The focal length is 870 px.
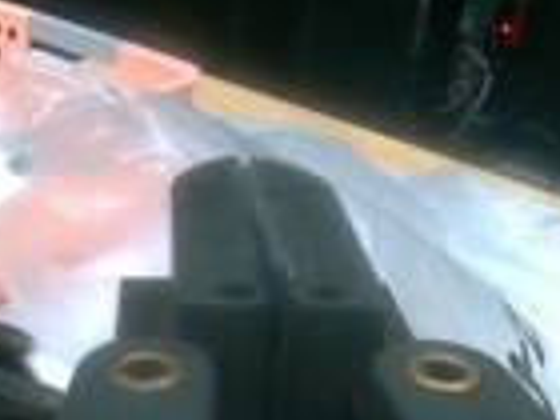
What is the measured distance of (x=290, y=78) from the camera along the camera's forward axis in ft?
5.688

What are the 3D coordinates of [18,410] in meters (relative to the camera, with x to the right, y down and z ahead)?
(-0.065, 0.050, 0.210)

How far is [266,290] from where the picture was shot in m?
0.084

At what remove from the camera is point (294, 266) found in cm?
8.6

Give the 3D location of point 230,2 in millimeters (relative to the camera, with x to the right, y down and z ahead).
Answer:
(-93, -370, 1549)

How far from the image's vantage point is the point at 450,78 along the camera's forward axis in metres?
1.922

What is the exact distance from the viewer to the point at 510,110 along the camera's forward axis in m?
1.985

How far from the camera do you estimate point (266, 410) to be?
0.275ft

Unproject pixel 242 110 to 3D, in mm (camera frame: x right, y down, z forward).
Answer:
(-29, -72, 630)

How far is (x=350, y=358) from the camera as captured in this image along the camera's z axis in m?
0.081

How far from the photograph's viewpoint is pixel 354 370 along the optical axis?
0.265ft

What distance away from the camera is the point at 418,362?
75 millimetres
